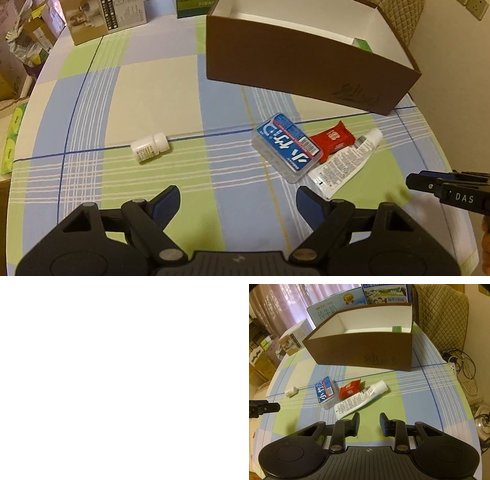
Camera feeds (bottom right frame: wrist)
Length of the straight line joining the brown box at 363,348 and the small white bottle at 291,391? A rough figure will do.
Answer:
294 mm.
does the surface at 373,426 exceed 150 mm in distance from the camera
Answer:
Yep.
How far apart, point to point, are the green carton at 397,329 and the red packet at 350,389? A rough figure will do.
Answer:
237 mm.
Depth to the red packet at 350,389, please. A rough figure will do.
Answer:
267 mm.
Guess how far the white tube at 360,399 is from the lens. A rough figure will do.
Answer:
259 mm.
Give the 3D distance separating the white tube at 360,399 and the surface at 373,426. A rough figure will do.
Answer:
70 mm.
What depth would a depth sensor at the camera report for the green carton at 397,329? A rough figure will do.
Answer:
313 mm.
